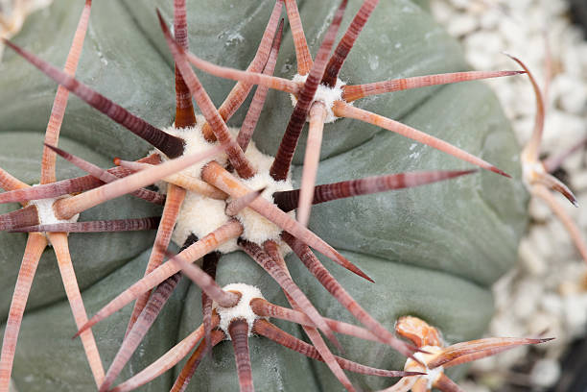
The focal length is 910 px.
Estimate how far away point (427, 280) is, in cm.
17.3
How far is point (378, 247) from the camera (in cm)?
16.8
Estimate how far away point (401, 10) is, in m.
0.178
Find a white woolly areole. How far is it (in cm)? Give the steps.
Location: (214, 209)
Endpoints: (166, 129), (283, 254)
Span in pixels = √((283 − 166)² + (254 − 129)²) = 171 px
True span ≈ 3.0 cm
Depth = focal length × true span ÷ span in pixels = 910 × 3.0 ÷ 171 = 16.0 cm
